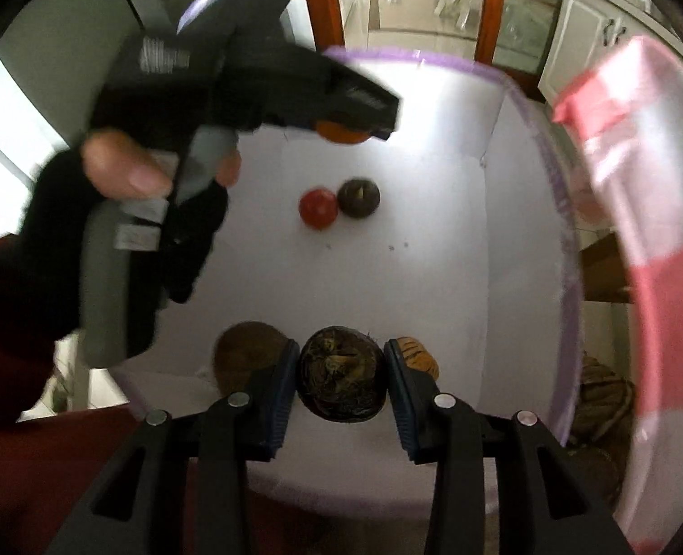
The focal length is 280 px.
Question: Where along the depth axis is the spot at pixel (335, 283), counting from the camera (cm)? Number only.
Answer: 24

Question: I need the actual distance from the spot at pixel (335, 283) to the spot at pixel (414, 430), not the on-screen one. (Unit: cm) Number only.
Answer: 18

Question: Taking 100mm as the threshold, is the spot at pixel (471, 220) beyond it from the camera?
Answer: yes

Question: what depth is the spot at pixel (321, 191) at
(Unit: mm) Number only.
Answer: 243

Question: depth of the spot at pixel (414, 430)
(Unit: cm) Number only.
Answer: 7

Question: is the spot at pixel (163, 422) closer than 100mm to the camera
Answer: yes

